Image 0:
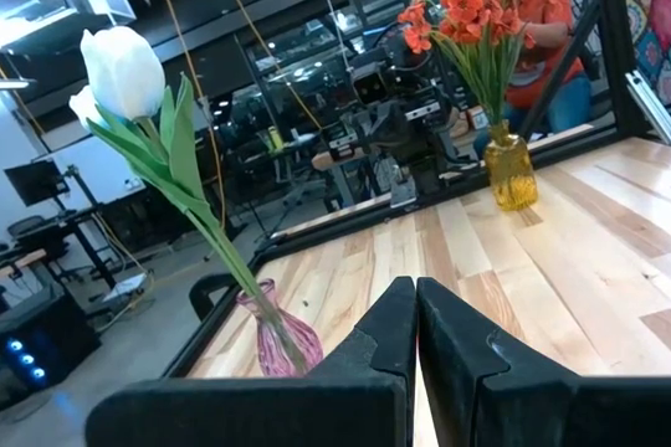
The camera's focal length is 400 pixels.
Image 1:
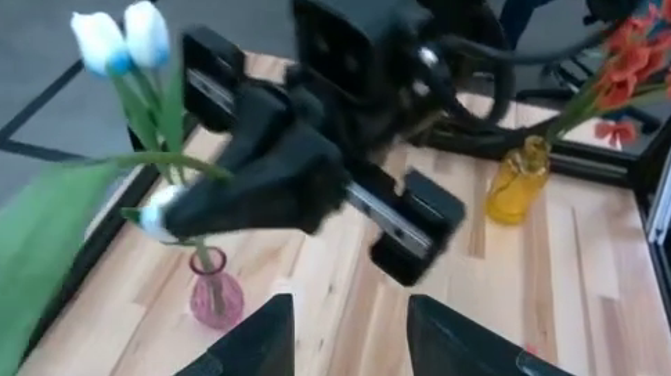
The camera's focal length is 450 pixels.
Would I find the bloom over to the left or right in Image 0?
left
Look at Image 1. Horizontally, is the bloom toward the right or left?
right
